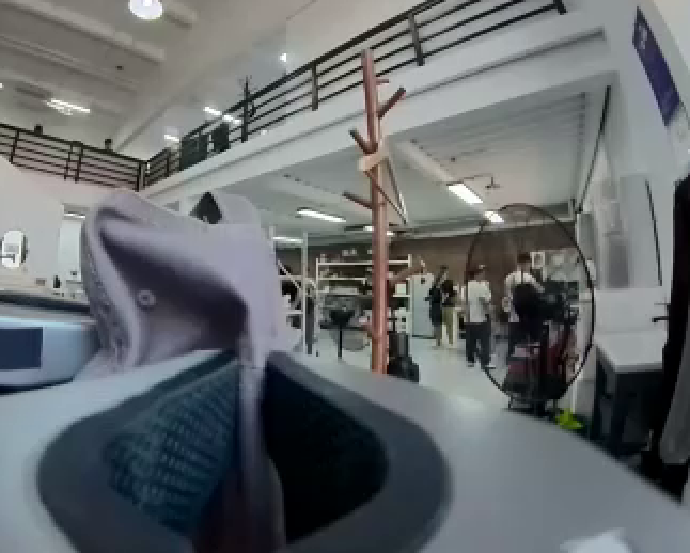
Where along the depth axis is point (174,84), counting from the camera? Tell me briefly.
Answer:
The z-distance from the camera to point (174,84) is 4.97m.
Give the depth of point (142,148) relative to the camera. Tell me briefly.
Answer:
Relative to the camera, point (142,148) sits at a depth of 6.37m.
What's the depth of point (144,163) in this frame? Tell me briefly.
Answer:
The estimated depth of point (144,163) from the camera is 5.87m.
